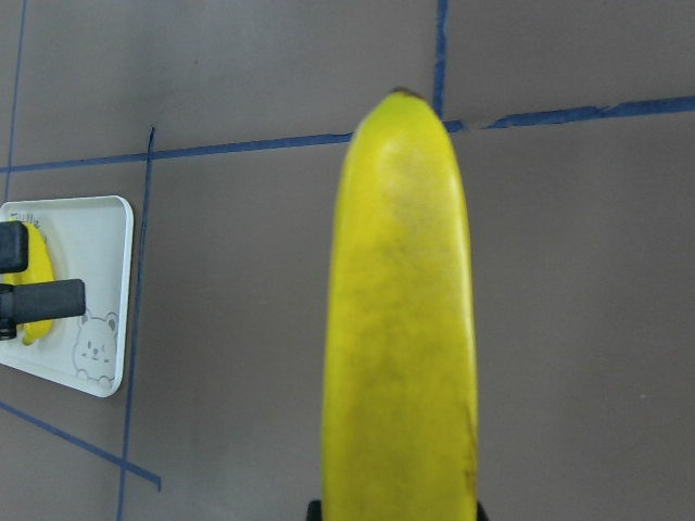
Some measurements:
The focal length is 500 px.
Prompt: Less than 8.1 in from the camera: is that where the spot at pixel 431,135 is?
Response: Yes

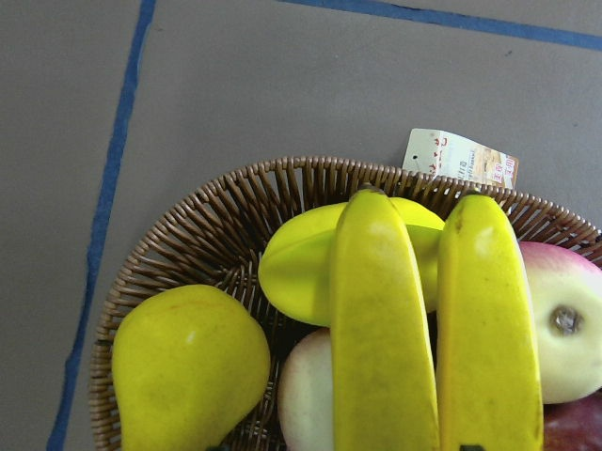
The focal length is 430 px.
Prompt: Less than 20 in from the camera: is that where the spot at pixel 353,173 is?
Response: Yes

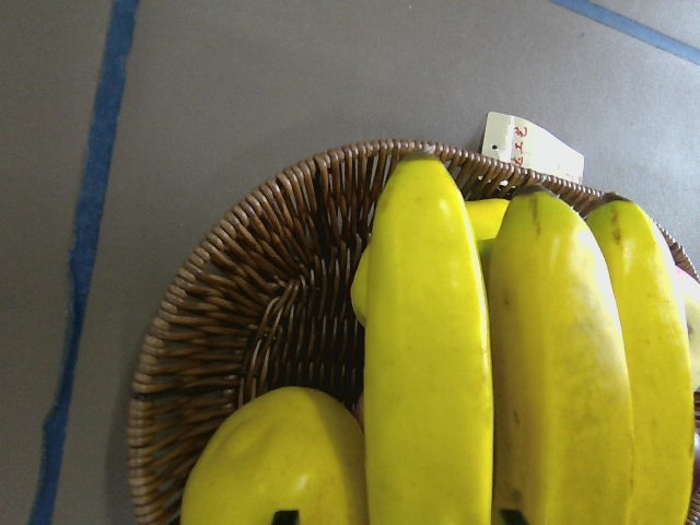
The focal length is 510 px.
Prompt: Less than 6 in from the camera: is that where the spot at pixel 260,389 is?
Response: No

